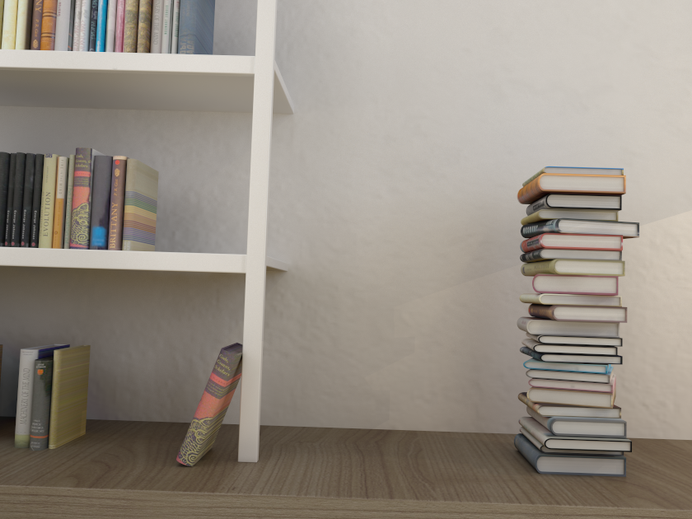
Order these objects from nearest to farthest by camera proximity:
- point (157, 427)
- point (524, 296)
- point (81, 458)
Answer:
point (81, 458), point (524, 296), point (157, 427)

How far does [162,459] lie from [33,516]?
312 mm

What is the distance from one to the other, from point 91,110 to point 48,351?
0.76m

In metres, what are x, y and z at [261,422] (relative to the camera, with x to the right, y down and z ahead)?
(-0.24, 0.47, 2.11)

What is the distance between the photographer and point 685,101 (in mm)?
2112

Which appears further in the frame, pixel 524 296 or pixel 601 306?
pixel 524 296

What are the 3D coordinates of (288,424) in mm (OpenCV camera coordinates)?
(-164, 473, 2111)

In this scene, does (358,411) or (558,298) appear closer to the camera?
(558,298)

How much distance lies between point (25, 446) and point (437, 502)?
0.99m

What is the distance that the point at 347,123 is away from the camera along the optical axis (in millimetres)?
2145

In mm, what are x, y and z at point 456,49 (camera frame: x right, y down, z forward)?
(328, -624, 2143)

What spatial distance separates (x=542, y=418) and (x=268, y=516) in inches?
27.2

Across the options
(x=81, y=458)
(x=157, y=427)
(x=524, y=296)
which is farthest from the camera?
(x=157, y=427)

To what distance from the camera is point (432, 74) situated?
214 cm

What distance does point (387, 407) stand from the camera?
2.10 metres

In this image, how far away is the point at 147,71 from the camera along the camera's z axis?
5.60 ft

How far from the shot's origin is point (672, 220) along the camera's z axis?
2.10 metres

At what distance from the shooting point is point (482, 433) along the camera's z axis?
208 cm

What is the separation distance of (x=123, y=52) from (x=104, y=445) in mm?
954

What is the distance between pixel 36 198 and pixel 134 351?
0.57m

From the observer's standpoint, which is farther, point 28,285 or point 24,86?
point 28,285

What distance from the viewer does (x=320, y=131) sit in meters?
2.15

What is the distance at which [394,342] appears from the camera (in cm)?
211
